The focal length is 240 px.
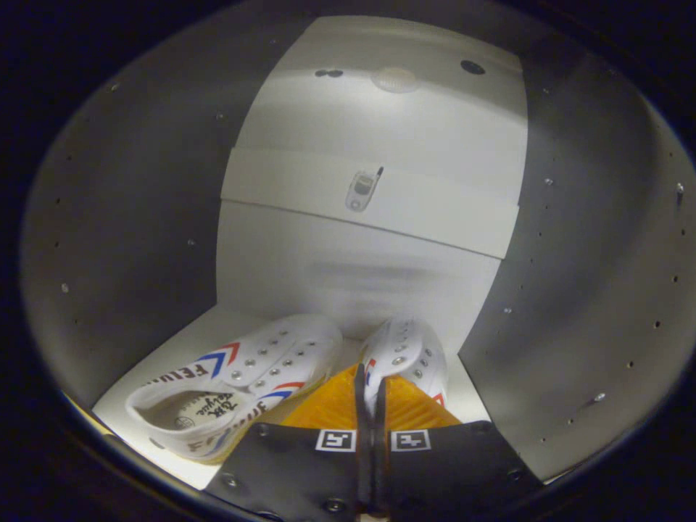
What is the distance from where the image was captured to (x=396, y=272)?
25.2 cm

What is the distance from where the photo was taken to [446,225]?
232 millimetres

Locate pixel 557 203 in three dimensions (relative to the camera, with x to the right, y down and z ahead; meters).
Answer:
(0.179, -0.062, 0.141)

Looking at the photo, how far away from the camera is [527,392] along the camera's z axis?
0.12 m

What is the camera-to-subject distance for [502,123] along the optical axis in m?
0.19

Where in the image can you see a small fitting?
(362, 190)

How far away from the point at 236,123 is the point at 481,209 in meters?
0.30

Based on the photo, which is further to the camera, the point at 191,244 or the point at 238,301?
the point at 238,301

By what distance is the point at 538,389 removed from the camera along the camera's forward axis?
0.10 m

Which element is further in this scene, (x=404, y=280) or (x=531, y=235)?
(x=404, y=280)

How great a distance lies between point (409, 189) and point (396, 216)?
0.04 m

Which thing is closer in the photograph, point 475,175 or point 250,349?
point 250,349

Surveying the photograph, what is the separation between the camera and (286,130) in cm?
22.3

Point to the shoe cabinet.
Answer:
(142, 240)

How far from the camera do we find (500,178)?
0.21 metres

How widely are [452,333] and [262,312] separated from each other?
24.5 cm

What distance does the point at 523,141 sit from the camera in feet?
0.63

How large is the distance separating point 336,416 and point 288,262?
20.3 centimetres

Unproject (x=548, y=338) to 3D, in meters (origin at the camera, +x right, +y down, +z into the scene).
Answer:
(0.147, 0.066, 0.120)
